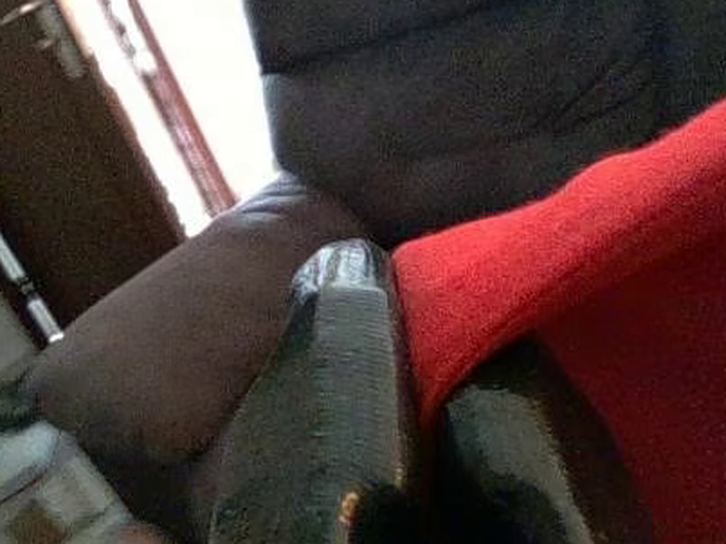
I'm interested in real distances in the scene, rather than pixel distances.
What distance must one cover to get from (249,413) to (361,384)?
11mm

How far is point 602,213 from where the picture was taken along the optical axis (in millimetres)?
70

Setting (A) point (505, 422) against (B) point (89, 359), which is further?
(B) point (89, 359)

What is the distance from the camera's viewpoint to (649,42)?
2.727ft

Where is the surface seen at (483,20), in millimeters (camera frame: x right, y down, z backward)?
(151, -314, -901)

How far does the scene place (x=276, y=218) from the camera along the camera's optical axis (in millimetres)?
991

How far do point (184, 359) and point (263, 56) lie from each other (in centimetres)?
49.9

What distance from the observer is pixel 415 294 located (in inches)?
2.99

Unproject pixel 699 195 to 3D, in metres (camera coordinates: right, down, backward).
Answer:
(0.030, -0.007, -0.065)

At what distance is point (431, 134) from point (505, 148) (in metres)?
0.102

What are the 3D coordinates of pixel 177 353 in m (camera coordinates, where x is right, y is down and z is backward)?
(-0.217, 0.095, -0.860)

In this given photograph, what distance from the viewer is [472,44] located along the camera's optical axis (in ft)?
2.990

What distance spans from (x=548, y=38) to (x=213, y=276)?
50.1 centimetres

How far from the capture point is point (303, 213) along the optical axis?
1004 millimetres

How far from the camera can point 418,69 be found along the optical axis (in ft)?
3.132

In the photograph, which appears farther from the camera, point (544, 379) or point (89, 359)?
point (89, 359)

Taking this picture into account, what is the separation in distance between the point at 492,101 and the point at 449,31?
0.110 m

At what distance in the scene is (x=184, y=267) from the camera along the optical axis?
94.1 centimetres

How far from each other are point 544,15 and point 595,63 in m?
0.085

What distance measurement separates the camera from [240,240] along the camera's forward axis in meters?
0.961
